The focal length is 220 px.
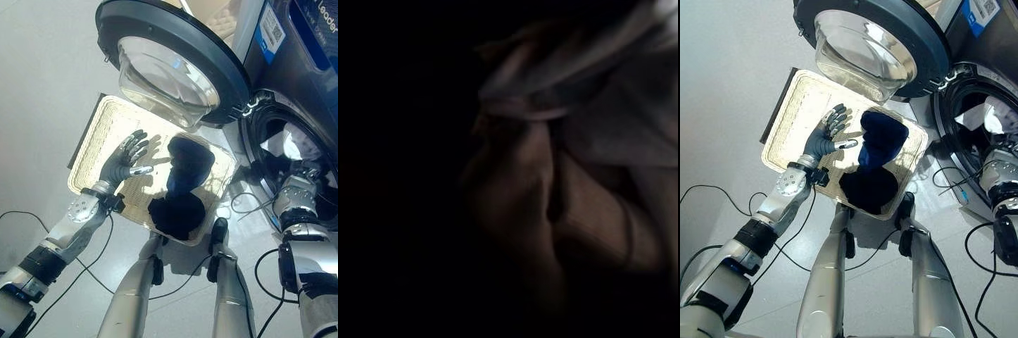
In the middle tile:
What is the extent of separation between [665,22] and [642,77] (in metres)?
0.019

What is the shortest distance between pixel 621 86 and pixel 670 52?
20mm

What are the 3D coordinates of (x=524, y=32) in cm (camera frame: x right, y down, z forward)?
(0.7, -6.2, 10.4)

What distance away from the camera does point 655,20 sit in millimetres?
82

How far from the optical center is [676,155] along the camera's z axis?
0.282ft

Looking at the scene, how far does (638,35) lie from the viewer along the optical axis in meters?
0.085

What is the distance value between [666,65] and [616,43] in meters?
0.021

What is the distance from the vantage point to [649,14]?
8.1 cm

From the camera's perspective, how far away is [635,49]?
0.288ft

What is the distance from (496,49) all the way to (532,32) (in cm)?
1.7

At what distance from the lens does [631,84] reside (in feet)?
0.293

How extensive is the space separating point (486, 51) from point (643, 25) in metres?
0.067

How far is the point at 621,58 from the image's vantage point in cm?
9.0

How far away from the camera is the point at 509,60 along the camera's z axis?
3.88 inches

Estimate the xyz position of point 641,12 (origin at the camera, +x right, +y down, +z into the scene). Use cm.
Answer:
(4.7, -5.6, 8.1)

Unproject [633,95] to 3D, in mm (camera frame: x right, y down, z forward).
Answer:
(49, -29, 88)

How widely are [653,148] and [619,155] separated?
13 mm

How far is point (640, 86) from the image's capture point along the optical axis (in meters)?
0.088
